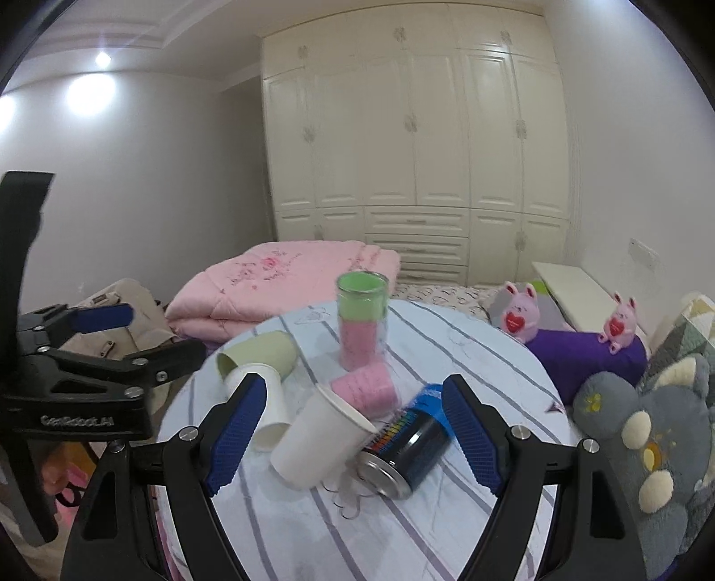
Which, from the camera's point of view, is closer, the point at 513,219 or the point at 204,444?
the point at 204,444

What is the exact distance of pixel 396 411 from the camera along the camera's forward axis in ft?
0.98

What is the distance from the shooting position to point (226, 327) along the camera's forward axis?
105.6 centimetres

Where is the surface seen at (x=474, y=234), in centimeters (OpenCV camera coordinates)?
(89.7, -53.4, 185.7)

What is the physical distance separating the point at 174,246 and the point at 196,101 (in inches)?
69.10

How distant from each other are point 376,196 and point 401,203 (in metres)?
0.20

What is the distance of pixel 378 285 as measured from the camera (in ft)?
1.18

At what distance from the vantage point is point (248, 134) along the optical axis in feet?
10.01

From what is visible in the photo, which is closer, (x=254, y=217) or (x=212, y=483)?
(x=212, y=483)

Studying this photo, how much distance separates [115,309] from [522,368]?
0.49 metres

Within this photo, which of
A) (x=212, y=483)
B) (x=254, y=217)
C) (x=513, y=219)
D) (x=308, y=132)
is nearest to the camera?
(x=212, y=483)

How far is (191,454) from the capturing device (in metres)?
0.07

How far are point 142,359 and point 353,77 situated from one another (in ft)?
7.46

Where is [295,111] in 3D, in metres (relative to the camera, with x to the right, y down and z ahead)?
(-0.469, -1.587, 1.802)

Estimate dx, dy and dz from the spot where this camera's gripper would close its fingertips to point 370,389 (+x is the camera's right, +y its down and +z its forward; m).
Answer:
(0.017, 0.053, 0.162)

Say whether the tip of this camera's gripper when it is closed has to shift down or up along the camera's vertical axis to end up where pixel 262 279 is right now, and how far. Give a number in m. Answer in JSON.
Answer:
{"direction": "up", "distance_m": 0.161}

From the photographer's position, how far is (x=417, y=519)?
188mm

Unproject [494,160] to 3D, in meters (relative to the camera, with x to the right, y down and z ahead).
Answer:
(0.989, -1.030, 1.554)

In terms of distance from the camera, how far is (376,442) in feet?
0.71

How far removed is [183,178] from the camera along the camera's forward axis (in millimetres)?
2321

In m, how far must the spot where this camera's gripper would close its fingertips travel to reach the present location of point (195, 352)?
0.09

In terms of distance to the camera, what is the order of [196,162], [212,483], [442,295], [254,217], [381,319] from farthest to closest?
[254,217]
[196,162]
[442,295]
[381,319]
[212,483]

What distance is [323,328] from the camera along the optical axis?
1.651 feet

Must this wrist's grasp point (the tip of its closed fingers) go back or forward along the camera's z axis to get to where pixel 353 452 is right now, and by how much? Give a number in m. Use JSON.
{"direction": "forward", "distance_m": 0.092}

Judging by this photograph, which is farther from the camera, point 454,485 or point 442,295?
point 442,295

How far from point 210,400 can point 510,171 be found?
2091 mm

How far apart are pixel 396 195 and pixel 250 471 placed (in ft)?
6.57
